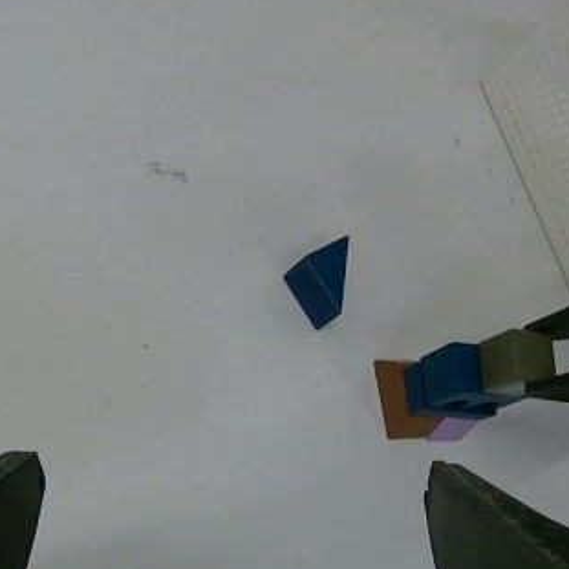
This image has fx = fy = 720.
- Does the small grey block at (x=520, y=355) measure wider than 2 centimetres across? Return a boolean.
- true
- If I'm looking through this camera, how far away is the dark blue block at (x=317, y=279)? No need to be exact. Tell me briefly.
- 43 centimetres from the camera.
